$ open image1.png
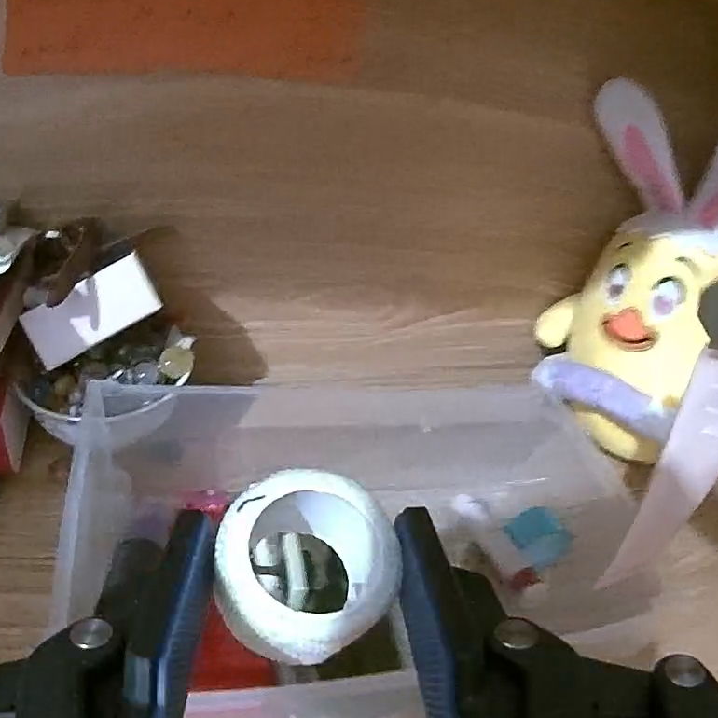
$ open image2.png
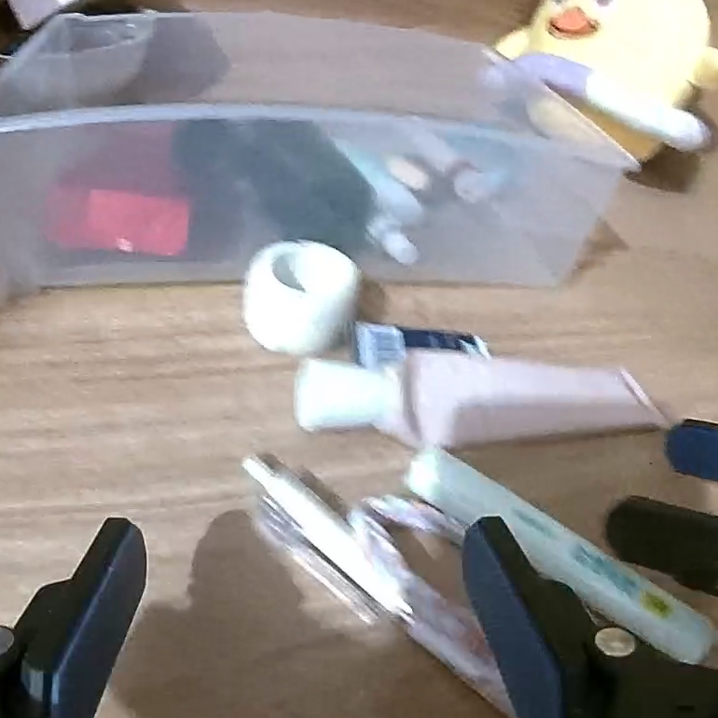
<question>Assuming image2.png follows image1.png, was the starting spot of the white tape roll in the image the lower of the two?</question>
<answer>Yes.</answer>
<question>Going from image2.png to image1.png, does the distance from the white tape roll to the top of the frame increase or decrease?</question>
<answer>Increase.</answer>
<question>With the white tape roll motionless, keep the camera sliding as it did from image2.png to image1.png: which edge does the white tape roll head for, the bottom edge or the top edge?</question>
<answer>The bottom edge.</answer>
